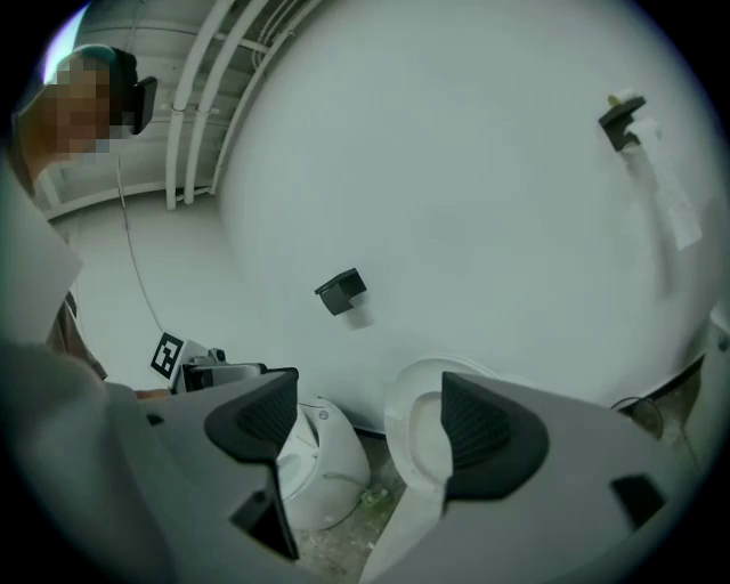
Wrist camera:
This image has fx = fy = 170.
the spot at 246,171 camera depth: 91 centimeters.
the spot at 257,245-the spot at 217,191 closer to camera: The spot at 257,245.
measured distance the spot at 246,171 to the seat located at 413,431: 161 centimeters.
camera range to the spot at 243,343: 122 centimeters.
